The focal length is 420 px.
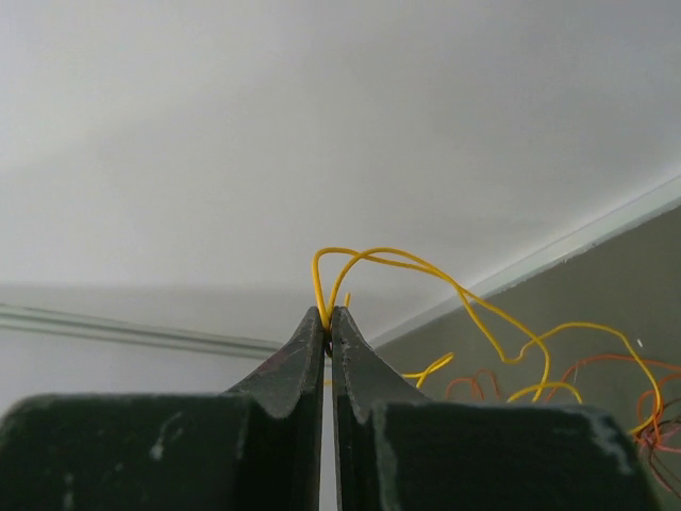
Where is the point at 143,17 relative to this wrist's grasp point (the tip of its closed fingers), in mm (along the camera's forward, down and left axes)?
(132, -185, 131)

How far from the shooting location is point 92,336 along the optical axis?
2.385 feet

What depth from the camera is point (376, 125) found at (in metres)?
0.37

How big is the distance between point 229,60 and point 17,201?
0.31 m

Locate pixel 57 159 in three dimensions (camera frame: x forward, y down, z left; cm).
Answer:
(39.3, -9.5, 26.9)

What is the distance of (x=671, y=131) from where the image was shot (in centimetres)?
38.2

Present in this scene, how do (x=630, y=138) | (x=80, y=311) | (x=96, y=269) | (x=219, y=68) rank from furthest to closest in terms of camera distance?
(x=80, y=311)
(x=96, y=269)
(x=630, y=138)
(x=219, y=68)

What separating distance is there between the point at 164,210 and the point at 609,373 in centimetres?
51.5

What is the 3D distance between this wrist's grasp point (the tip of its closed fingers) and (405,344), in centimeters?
63.1

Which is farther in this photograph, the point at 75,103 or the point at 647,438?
the point at 647,438

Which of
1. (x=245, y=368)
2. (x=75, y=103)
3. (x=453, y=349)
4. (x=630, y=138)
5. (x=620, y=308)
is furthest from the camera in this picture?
(x=245, y=368)

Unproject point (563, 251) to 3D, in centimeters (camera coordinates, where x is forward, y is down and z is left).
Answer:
(52.3, -0.9, -28.2)

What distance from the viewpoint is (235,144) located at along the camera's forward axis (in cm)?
38.6

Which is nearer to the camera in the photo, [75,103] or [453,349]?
[75,103]

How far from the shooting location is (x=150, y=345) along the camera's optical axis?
2.538ft

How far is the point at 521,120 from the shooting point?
369 mm

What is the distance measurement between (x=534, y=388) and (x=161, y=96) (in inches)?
19.81

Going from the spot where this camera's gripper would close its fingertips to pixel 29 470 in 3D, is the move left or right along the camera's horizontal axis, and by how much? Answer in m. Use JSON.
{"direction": "left", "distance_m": 0.019}

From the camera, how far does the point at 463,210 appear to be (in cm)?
48.6

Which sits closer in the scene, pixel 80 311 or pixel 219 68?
pixel 219 68

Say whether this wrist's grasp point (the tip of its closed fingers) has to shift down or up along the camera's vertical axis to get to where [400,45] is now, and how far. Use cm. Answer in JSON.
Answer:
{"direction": "up", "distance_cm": 17.7}

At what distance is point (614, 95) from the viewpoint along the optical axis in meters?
0.35

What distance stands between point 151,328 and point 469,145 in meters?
0.65

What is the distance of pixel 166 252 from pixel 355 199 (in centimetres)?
26.8

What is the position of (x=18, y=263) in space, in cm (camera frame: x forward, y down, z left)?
(56.0, 0.6, 43.8)

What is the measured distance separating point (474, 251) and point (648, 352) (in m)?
0.23

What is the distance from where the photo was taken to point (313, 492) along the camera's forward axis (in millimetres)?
65
